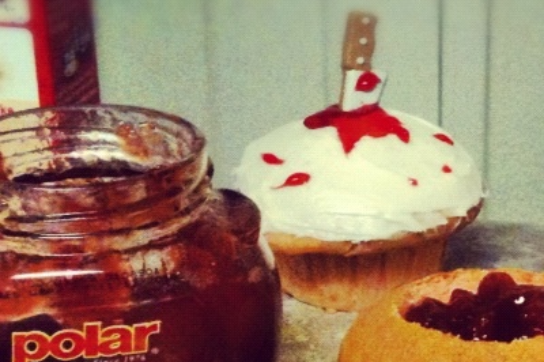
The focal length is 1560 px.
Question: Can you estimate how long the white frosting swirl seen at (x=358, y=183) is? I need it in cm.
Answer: Approximately 7.5 centimeters.

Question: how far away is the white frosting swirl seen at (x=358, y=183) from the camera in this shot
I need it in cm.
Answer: Approximately 48.1 centimeters.

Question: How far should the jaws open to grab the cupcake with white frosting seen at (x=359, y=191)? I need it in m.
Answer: Approximately 0.076 meters.

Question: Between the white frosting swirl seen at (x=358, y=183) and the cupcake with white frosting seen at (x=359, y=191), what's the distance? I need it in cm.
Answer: Approximately 0.3 centimeters.

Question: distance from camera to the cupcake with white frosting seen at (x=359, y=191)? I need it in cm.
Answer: Approximately 47.9 centimeters.

